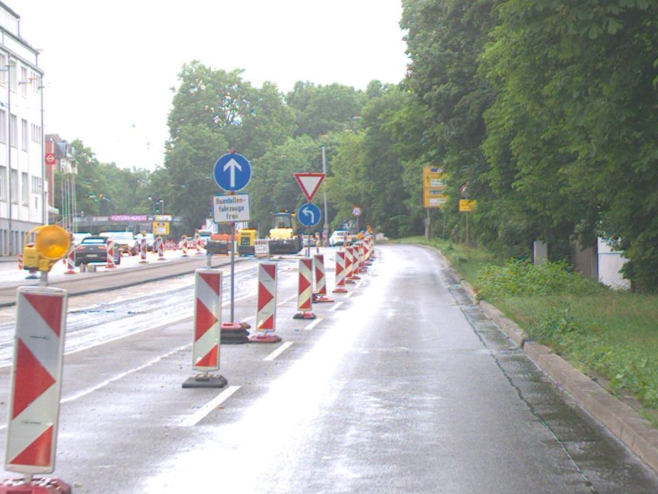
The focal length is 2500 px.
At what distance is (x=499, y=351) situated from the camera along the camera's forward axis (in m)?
34.5

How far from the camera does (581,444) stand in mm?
19023

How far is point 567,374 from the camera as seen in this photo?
2874 centimetres

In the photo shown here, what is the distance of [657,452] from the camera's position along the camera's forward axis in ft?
59.3

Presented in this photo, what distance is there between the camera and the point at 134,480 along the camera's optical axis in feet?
52.4

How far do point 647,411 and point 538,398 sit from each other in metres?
4.05

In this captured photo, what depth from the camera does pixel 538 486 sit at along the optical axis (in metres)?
15.9

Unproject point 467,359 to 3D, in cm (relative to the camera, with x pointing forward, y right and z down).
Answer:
(3236, 179, 144)

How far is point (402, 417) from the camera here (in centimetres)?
2179

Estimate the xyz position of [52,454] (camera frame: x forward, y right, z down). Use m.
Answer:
(14.82, -1.63, 1.22)

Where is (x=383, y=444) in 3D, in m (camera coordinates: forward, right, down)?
(18.88, 0.41, 1.48)

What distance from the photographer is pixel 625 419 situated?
2111cm

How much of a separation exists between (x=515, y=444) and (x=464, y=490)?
3641 mm

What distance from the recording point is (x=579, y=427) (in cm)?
2000
